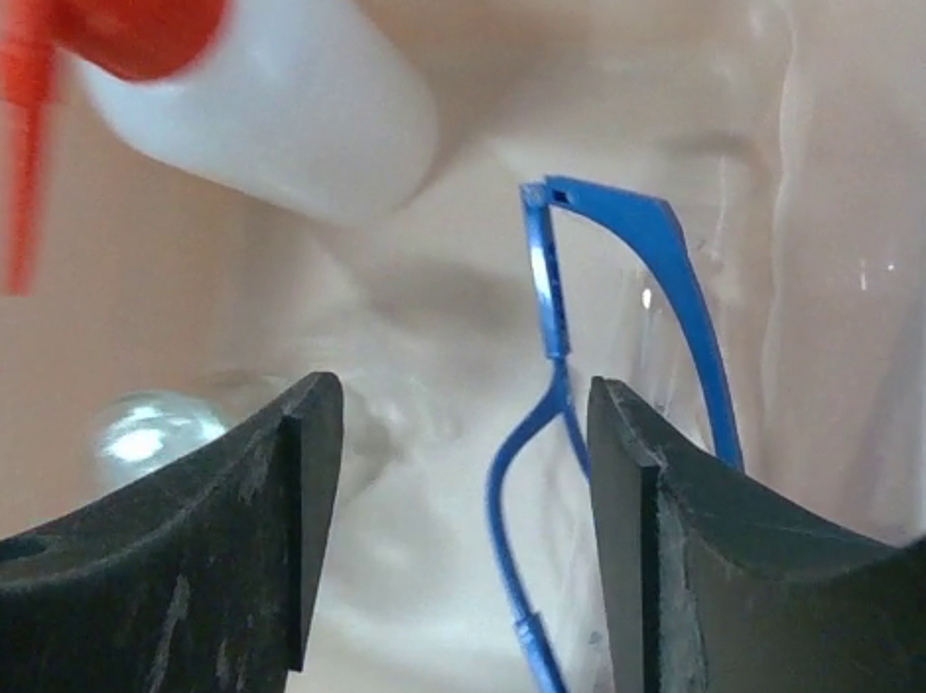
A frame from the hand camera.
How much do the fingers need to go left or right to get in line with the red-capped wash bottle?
0.046 m to the left

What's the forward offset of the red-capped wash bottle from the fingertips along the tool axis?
0.065 m

